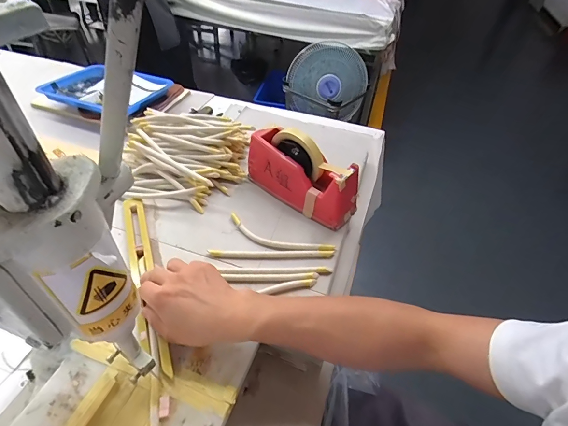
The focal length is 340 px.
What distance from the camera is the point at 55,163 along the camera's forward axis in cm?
21.8

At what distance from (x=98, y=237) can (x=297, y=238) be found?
35.8 cm

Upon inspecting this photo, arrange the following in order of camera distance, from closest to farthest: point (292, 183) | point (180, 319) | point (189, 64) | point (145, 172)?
point (180, 319) < point (292, 183) < point (145, 172) < point (189, 64)

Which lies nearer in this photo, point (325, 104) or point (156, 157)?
point (156, 157)

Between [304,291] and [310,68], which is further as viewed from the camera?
[310,68]

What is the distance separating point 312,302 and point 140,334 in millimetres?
208

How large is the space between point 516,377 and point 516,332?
1.66 inches

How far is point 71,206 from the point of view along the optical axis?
0.197 metres

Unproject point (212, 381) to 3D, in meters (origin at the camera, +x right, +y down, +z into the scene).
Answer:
(-0.080, 0.190, 0.386)

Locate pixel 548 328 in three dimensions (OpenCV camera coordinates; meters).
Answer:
(0.237, 0.103, 0.304)

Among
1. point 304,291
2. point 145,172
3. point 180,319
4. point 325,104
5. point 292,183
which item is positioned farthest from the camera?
point 325,104

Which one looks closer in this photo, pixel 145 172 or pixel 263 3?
pixel 145 172

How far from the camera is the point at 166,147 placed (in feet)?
2.022

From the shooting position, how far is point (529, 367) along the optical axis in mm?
291

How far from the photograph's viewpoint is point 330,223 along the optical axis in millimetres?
544

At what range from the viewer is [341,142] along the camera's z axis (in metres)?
0.767

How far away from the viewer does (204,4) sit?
173.6 cm

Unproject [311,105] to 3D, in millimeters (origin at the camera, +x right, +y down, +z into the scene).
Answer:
(133, -525, 1633)

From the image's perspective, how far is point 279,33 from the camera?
176.3 centimetres

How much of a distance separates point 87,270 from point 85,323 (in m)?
0.057

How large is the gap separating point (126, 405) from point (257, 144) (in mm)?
399

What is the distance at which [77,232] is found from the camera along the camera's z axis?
8.02 inches

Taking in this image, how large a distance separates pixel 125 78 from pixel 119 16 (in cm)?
4.1
